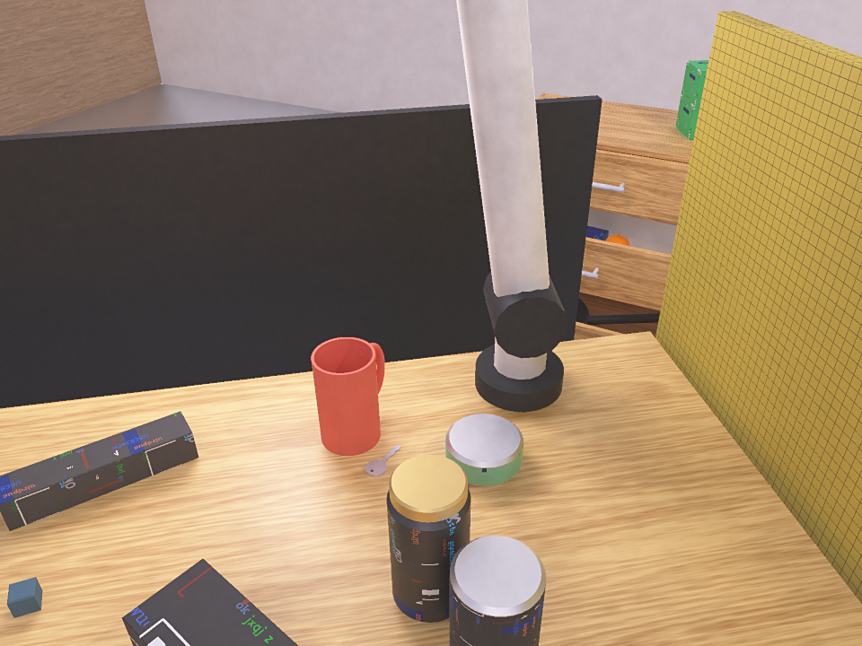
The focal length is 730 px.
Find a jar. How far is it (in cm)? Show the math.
Location: (426, 533)
Edges: (389, 538), (469, 538)
Size in the image = 469 - 389 = 80 px
True size ≈ 6.6 cm
Depth = focal length * true size / size in the image = 730 * 6.6 / 80 = 60.2 cm
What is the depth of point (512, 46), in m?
0.664
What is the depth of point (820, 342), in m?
0.698
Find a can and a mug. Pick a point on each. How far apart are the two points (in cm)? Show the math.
Can: pixel (496, 593), depth ≈ 54.2 cm
Mug: pixel (348, 394), depth ≈ 77.3 cm
Difference in the image plane ≈ 18.4 cm
Depth difference = 77.3 - 54.2 = 23.1 cm
Straight-line distance = sqrt(difference in the image plane^2 + depth difference^2) = sqrt(18.4^2 + 23.1^2) = 29.5 cm
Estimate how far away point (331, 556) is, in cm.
70.6
